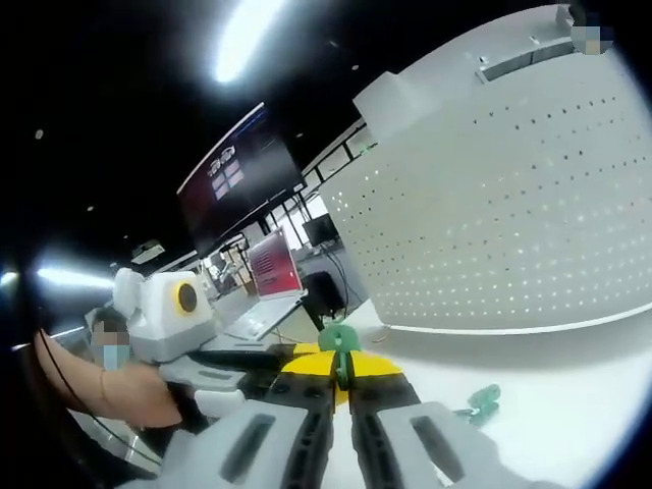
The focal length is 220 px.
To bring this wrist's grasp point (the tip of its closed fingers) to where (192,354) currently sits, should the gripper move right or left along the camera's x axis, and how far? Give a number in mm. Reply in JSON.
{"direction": "left", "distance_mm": 127}

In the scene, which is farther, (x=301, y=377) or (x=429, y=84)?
(x=429, y=84)

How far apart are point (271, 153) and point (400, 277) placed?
1.720 feet

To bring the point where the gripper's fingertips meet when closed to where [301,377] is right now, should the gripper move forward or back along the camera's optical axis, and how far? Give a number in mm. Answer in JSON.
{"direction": "back", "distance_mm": 53}

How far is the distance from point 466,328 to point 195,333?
41.2cm

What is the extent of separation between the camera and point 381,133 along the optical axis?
8.463 ft

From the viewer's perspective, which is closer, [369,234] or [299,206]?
[369,234]

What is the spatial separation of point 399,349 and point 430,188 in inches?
12.54

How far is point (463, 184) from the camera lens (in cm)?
24.8

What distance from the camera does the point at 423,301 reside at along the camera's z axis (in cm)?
38.7

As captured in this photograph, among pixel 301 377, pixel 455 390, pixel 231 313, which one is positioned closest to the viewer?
pixel 301 377

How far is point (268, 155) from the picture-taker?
60.4 cm

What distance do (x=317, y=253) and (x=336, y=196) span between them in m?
2.588

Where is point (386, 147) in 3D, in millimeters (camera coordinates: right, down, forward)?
(73, -161, 304)

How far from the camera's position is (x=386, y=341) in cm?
45.3

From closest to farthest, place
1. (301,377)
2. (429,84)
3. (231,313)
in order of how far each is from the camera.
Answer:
(301,377), (429,84), (231,313)

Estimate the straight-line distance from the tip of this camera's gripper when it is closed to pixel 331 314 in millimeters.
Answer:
2589

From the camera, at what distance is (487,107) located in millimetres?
172

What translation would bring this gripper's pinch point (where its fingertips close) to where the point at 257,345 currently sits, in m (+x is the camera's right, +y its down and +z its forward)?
(-0.081, 0.026, 0.033)

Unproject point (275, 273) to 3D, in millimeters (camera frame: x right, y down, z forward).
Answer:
(-247, 90, 805)

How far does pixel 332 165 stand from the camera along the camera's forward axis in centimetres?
433.9

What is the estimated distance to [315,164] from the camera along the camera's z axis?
4489 mm

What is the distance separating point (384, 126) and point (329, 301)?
7.856 feet

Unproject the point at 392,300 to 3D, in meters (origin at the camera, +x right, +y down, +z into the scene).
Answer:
(0.115, 0.108, 0.449)

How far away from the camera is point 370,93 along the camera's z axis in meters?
2.375

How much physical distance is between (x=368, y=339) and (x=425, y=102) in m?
2.727

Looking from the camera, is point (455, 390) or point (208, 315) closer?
point (208, 315)
